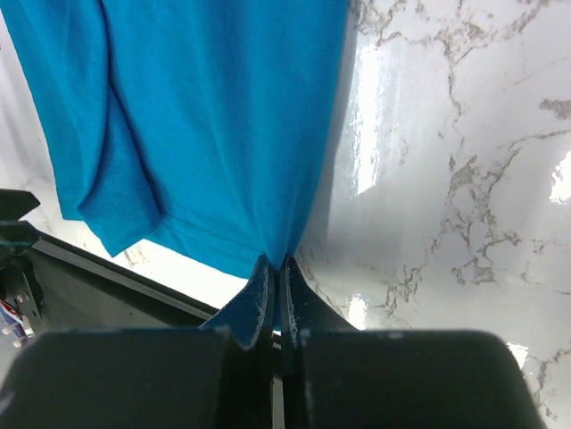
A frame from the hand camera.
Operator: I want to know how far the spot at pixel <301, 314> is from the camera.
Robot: 0.085 metres from the camera.
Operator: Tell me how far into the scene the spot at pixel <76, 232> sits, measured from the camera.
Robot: Roughly 0.255 metres from the viewpoint.
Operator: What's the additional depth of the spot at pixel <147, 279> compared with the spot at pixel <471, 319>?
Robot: My estimate is 0.107 metres.
